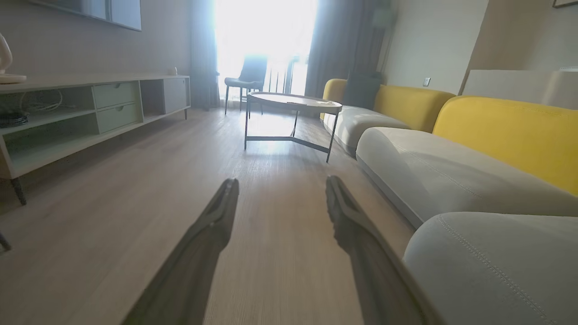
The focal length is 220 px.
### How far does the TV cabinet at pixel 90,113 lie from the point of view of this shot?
120.3cm

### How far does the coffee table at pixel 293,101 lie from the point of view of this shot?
159.2cm

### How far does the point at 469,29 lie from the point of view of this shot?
198.7cm

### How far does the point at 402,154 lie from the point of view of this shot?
116.6cm

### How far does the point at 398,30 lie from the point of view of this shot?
310.0cm

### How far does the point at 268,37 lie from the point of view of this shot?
334.7cm

